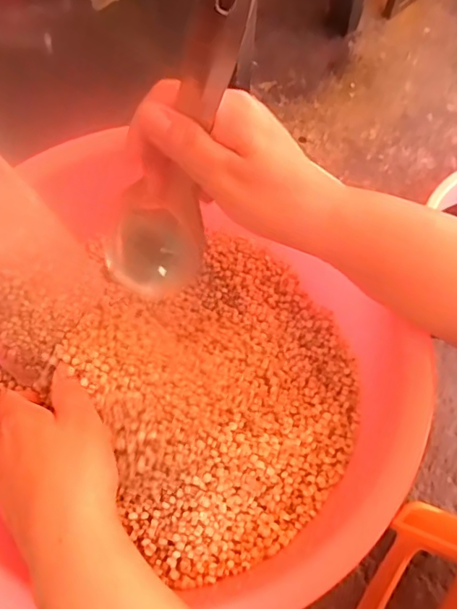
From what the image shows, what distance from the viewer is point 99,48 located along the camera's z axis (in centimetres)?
119.6

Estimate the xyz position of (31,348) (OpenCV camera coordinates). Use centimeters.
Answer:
(-12.9, 3.0, 33.4)

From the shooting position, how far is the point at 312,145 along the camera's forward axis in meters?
1.013

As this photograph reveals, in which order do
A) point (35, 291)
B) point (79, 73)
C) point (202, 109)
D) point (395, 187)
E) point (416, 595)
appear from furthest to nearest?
point (79, 73), point (395, 187), point (416, 595), point (35, 291), point (202, 109)

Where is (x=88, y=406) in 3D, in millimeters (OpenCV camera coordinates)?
(-84, 61, 304)

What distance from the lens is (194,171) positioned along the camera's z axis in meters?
0.280

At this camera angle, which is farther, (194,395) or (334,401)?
(334,401)

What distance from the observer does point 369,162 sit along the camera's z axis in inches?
39.92

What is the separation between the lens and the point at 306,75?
3.528 ft

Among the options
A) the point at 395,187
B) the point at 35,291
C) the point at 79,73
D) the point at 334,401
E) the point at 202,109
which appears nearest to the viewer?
the point at 202,109

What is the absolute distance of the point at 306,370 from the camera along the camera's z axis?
1.275ft

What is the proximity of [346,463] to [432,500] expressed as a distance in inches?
20.73

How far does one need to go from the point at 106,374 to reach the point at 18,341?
0.061m

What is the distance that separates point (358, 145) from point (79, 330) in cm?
82.7

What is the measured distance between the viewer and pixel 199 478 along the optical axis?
0.322 meters

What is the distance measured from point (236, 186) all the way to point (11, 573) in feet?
0.782

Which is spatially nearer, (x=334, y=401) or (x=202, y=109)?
(x=202, y=109)

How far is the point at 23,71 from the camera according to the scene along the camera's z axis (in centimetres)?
120.2

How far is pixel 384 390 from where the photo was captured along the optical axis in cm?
34.2

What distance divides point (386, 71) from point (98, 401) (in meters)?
1.037

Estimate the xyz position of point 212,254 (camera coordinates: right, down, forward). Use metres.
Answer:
(-0.015, -0.038, 0.428)

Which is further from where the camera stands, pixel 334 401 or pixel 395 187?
pixel 395 187

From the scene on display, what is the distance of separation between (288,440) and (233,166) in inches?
6.98
